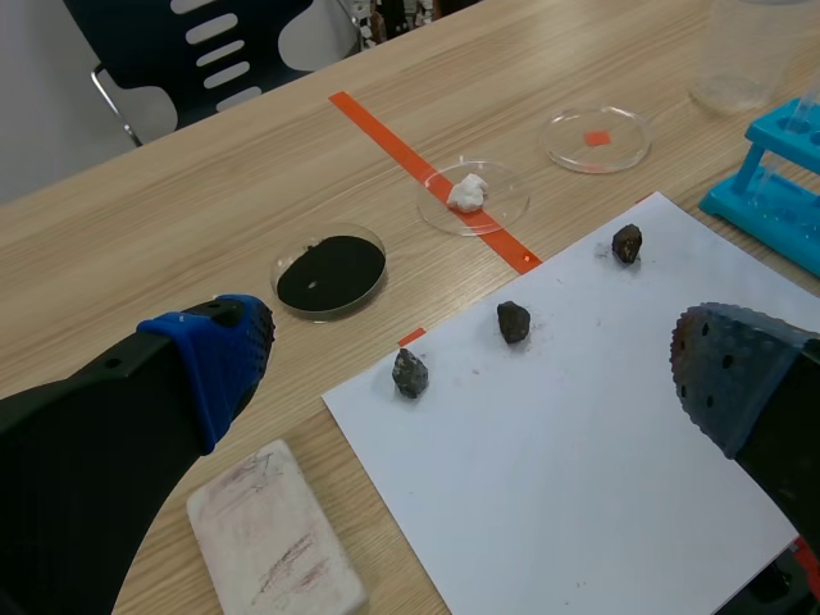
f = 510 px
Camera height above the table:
11.0 in
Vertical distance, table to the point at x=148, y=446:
8.2 in
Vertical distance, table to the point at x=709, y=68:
1.2 in
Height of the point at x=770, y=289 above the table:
0.0 in
